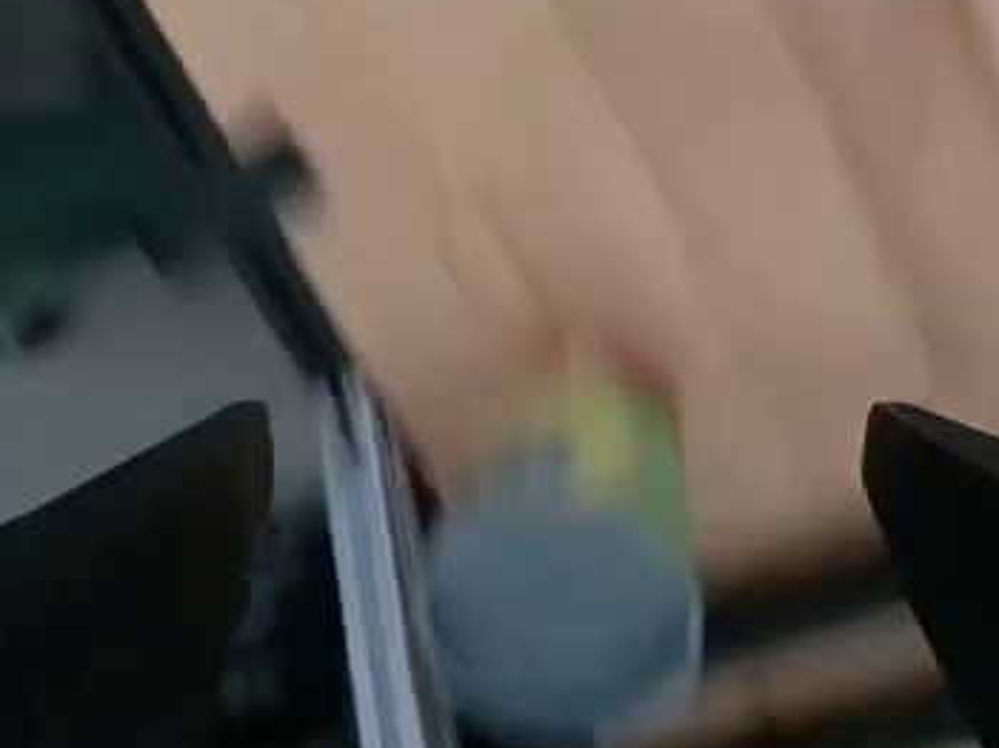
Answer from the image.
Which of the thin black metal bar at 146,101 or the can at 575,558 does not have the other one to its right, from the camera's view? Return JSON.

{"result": "the can"}

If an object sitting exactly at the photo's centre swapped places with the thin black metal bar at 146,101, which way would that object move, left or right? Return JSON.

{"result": "left"}

